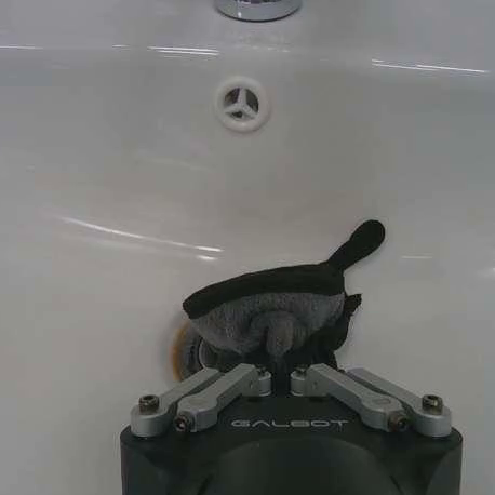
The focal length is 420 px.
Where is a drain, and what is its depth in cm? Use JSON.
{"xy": [241, 105], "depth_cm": 21.9}
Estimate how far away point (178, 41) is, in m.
0.215
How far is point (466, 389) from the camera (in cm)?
22.4
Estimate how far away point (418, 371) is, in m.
0.231
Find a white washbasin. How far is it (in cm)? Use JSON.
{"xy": [84, 189], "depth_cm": 25.6}
